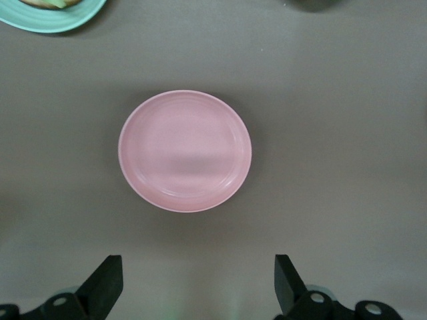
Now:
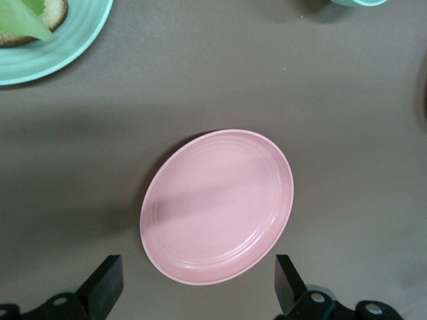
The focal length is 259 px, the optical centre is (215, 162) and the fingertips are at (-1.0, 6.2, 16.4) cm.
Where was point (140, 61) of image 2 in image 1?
[138, 28]
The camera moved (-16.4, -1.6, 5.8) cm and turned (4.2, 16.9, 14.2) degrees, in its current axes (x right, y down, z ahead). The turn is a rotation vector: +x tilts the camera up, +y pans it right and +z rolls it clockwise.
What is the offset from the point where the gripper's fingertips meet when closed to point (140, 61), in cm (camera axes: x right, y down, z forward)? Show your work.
In image 1: (138, 28)
Lens distortion: small
With the camera's turn undone = (138, 28) rotated by (-4.2, -16.9, -14.2) degrees = (15, 67)
Shift in x = 15 - 140 = -125 px
Pixels from centre = 15 - 215 = -200 px
Depth = (focal length * move right - pixels from centre * move ahead) / shift = (259 * (-16.4) - (-200) * 5.8) / (-125) = (-4247.6 - (-1160)) / (-125) = -3087.6 / (-125) = 24.7 cm
Right of the camera ~ -7.2 cm
Down from the camera ~ -9.8 cm
Offset = (right, down, depth) - fingertips = (-7.2, -9.8, 24.7) - (-1.0, 6.2, 16.4) = (-6.2, -16.0, 8.3) cm
Between the fingers? no
